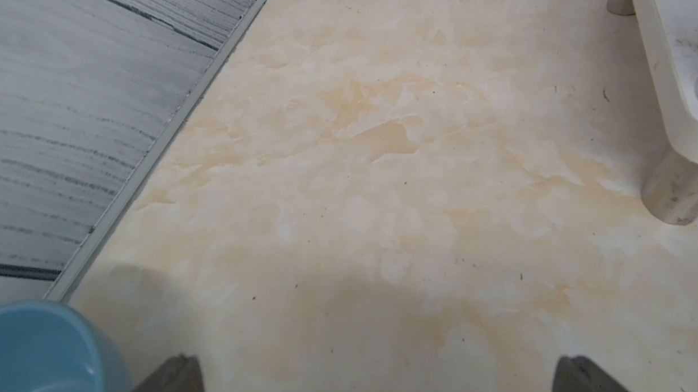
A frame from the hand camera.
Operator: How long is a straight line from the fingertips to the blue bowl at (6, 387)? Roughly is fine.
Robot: 18 centimeters.
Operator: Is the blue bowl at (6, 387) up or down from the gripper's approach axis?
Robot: Down.
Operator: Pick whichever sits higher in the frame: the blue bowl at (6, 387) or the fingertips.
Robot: The fingertips.
